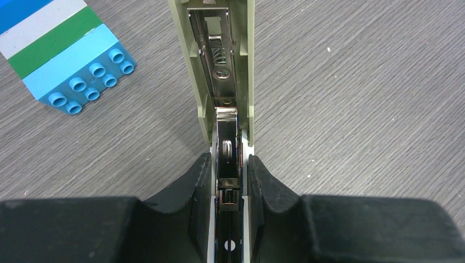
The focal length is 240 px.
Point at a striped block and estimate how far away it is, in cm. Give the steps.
Pixel: (58, 43)
Opposite edges: (17, 73), (95, 13)
Apparent size = √((95 - 17)² + (73 - 13)²) = 98 px
Real size ≈ 6.3 cm
Depth = focal length × real size / apparent size = 240 × 6.3 / 98 = 15.4 cm
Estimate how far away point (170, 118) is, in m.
0.177
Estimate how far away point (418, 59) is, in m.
0.187
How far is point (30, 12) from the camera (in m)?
0.161
